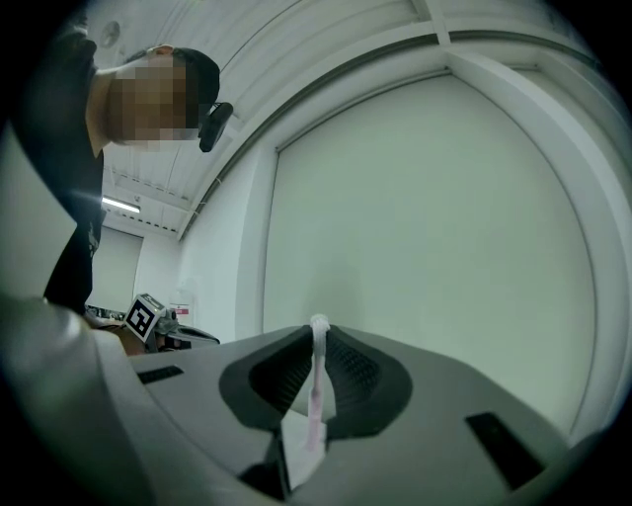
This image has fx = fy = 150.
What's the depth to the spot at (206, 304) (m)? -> Its depth is about 0.986 meters.
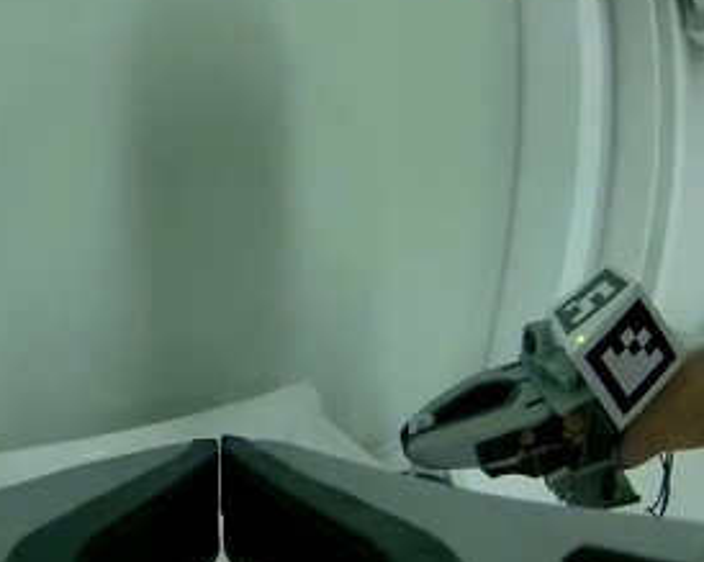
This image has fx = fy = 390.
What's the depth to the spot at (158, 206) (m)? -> Its depth is about 0.452 meters.
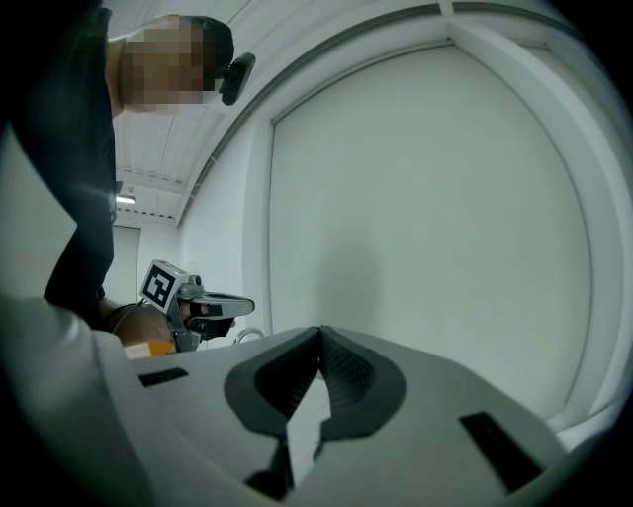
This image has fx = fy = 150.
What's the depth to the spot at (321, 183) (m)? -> Its depth is about 0.690 meters.
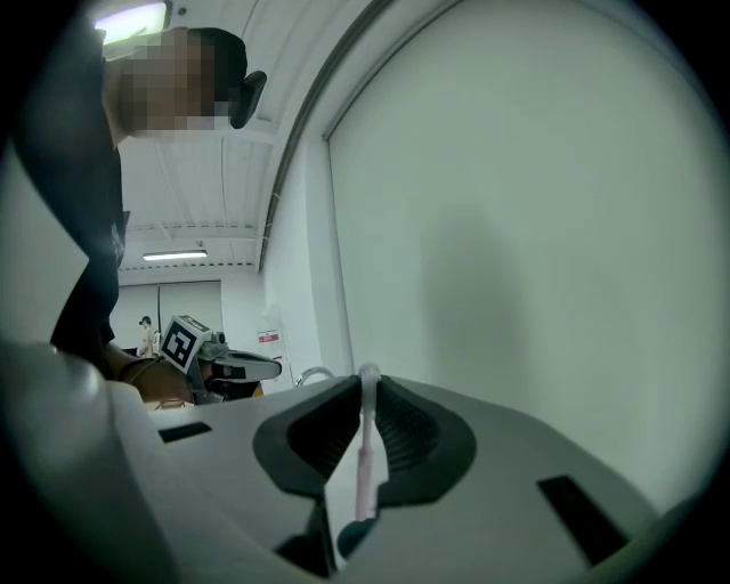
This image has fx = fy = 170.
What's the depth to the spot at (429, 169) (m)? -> Its depth is about 0.454 meters.
